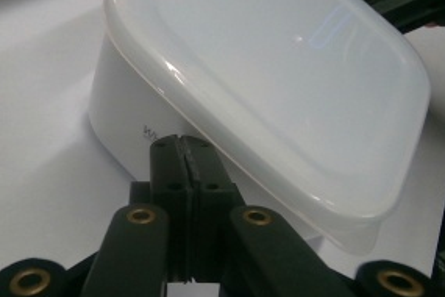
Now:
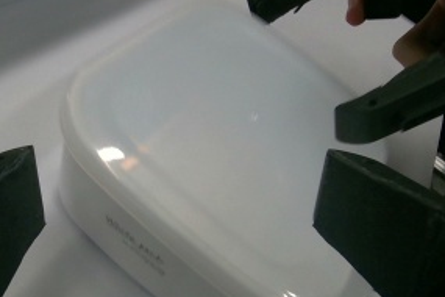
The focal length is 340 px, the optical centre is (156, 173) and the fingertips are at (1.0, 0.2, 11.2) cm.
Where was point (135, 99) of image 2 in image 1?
[181, 1]
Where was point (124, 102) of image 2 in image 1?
[170, 2]
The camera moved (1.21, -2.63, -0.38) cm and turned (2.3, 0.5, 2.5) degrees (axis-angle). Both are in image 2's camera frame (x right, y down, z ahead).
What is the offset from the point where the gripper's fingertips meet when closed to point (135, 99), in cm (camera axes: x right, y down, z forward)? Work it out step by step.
Match in image 1: (181, 1)
Lens distortion: small
Corrected for the turn = (181, 1) rotated by (-2.3, -0.5, -2.5) degrees = (170, 17)
Shift in y = 17 - 99 = -82 px
Pixels from centre = 17 - 173 = -156 px
Depth = (focal length * move down - pixels from centre * move ahead) / shift = (340 * (-2.63) - (-156) * (-0.38)) / (-82) = (-894.2 - 59.28) / (-82) = -953.48 / (-82) = 11.6 cm
Right of the camera = (x - centre x) * depth / focal length = (135 - 156) * 11.6 / 340 = -0.7 cm
Down from the camera = (y - centre y) * depth / focal length = (99 - 173) * 11.6 / 340 = -2.5 cm
From the fingertips = (right, down, depth) - fingertips = (-0.7, -2.5, 11.6) - (1.0, 0.2, 11.2) = (-1.7, -2.7, 0.4) cm
Between the fingers? no
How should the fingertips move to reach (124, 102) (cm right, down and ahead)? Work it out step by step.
Match in image 1: (170, 2)
Lens distortion: small
Corrected for the turn = (170, 2) rotated by (-2.3, -0.5, -2.5) degrees = (160, 18)
Shift in y = 18 - 102 = -84 px
Pixels from centre = 18 - 173 = -155 px
Depth = (focal length * move down - pixels from centre * move ahead) / shift = (340 * (-2.63) - (-155) * (-0.38)) / (-84) = (-894.2 - 58.9) / (-84) = -953.1 / (-84) = 11.3 cm
Right of the camera = (x - centre x) * depth / focal length = (124 - 156) * 11.3 / 340 = -1.1 cm
Down from the camera = (y - centre y) * depth / focal length = (102 - 173) * 11.3 / 340 = -2.4 cm
From the fingertips = (right, down, depth) - fingertips = (-1.1, -2.4, 11.3) - (1.0, 0.2, 11.2) = (-2.1, -2.6, 0.1) cm
Between the fingers? no
